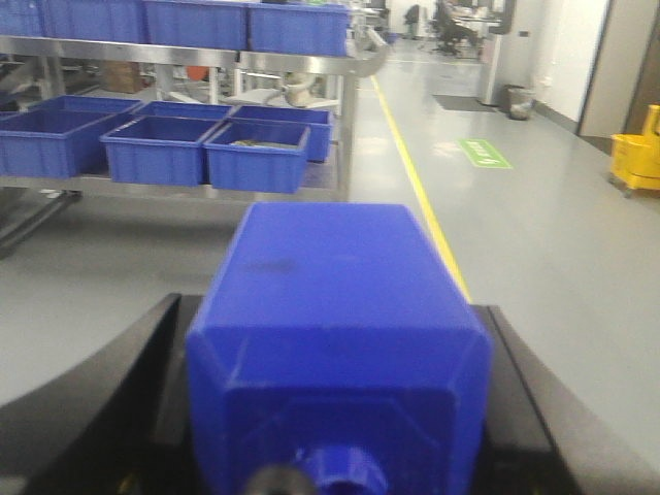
Input: quick q: pixel (503, 182) under 1.4 m from the cam?
1: Yes
2: No
Output: 2
Input: Would you say the blue block located at (330, 268) is behind pixel (216, 152), depth-wise, from the camera's view?
1: Yes
2: No
Output: 2
Input: Is the round knob located at (335, 469) at a shallower depth than pixel (170, 206)?
1: No
2: Yes
Output: 2
Input: I want to know how far pixel (277, 162) is from the camera.
1: 1.77 m
2: 3.51 m
Output: 1
